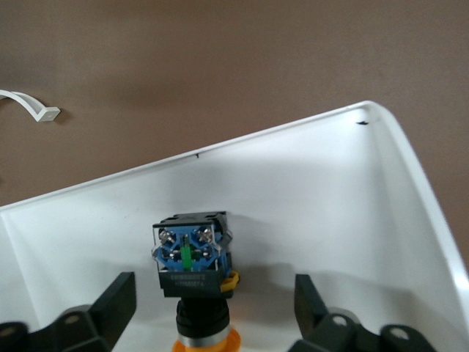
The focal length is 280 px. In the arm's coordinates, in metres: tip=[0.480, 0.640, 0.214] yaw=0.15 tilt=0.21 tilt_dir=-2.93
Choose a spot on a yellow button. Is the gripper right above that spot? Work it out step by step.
Yellow button: at (191, 264)
Going straight down, the gripper lands at: (217, 280)
Gap right in the image ≈ -0.012 m
Gap up in the image ≈ 0.012 m
Image right, in the arm's axes = (cos(yaw), sin(yaw)) = (cos(0.15), sin(0.15)) = (0.989, 0.149)
Image up, in the arm's axes = (-sin(yaw), cos(yaw)) = (-0.149, 0.989)
Move = gap right × image right + gap up × image up = -0.012 × (0.989, 0.149) + 0.012 × (-0.149, 0.989) = (-0.014, 0.010) m
Target = tip + move = (0.480, 0.640) + (-0.014, 0.010) = (0.466, 0.650) m
Distance to move = √((-0.014)² + 0.010²) = 0.017 m
Lined up (within 0.02 m)? 0.017 < 0.02, so yes
